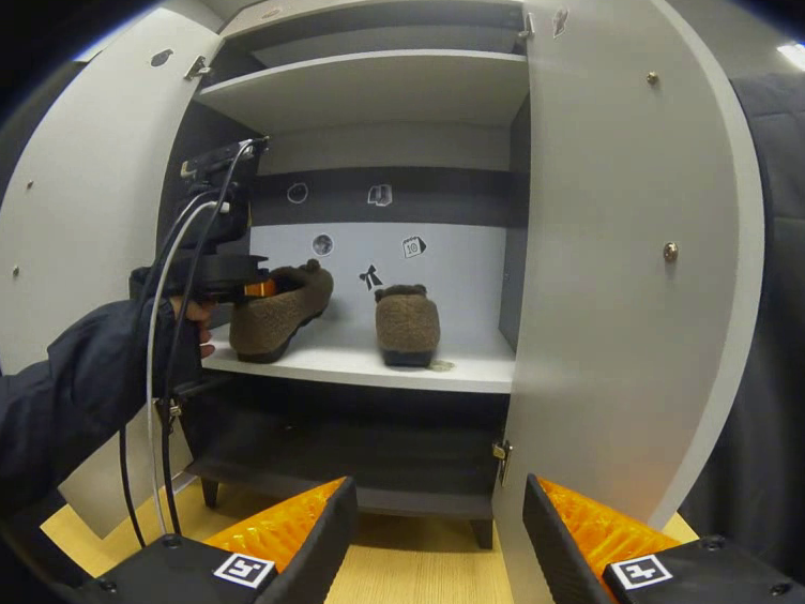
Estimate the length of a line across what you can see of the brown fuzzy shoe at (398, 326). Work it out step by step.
Physical span ≈ 7.4 cm
Opposite edges: (376, 327), (439, 325)
Apparent span = √((439 − 376)² + (327 − 325)²) = 63 px
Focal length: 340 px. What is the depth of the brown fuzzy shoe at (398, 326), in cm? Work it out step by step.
Depth = focal length × physical span ÷ apparent span = 340 × 7.4 ÷ 63 = 39.9 cm
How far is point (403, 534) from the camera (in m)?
0.47
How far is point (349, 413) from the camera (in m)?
0.64
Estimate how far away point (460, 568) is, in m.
0.40
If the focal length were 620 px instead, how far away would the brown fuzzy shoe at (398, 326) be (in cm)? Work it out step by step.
Depth = focal length × physical span ÷ apparent span = 620 × 7.4 ÷ 63 = 72.8 cm
